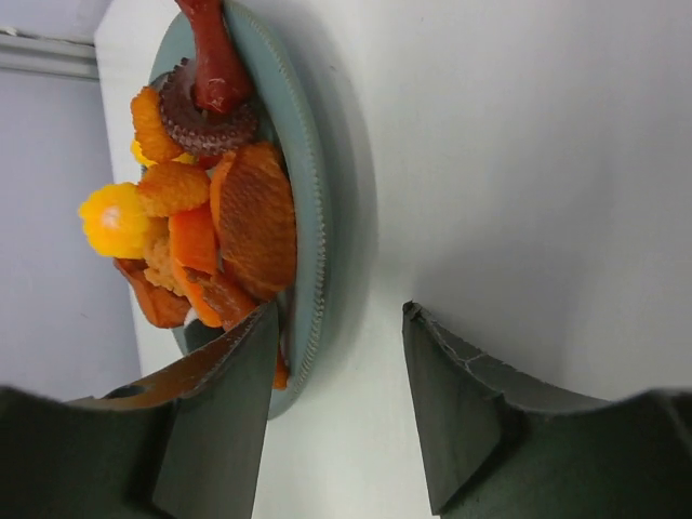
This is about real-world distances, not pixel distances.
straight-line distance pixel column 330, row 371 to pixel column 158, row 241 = 13.4 centimeters
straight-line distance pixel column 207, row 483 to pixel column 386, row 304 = 9.9 centimeters
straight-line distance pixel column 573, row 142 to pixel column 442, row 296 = 6.0 centimeters
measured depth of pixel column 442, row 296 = 13.9 centimeters
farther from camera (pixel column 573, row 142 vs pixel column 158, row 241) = pixel column 158, row 241
